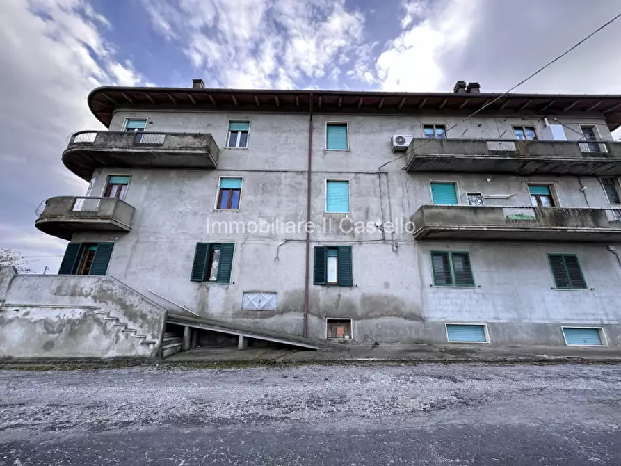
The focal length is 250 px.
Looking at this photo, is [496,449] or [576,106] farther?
[576,106]

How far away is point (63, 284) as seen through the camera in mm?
7434

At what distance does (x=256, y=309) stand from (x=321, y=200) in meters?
5.23

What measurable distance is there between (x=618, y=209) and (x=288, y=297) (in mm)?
14004

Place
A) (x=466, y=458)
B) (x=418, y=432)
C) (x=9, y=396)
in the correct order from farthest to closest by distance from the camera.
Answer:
(x=9, y=396) → (x=418, y=432) → (x=466, y=458)

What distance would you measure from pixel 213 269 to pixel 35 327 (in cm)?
510

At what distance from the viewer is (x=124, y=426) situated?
3.21 metres

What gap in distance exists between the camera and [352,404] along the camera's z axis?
3895mm

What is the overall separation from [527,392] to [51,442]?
6968 millimetres

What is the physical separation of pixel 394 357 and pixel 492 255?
632cm

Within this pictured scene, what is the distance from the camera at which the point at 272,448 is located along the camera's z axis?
270 centimetres

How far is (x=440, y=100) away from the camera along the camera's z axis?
11961 millimetres

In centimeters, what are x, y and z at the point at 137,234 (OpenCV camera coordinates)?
(-720, 4, 1047)

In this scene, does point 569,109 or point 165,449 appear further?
point 569,109

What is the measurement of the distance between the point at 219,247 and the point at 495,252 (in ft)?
37.0

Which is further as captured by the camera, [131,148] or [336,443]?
[131,148]

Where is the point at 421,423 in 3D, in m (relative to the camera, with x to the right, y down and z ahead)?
(1.42, 2.45, 3.23)

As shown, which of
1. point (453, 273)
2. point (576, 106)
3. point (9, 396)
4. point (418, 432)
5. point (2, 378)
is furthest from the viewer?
point (576, 106)

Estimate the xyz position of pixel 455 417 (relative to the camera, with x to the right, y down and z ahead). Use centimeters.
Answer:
(197, 250, 341)

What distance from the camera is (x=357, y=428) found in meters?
3.13

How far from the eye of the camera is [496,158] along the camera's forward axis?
10562 mm

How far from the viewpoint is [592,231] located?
371 inches

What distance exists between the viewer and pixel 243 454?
8.52ft
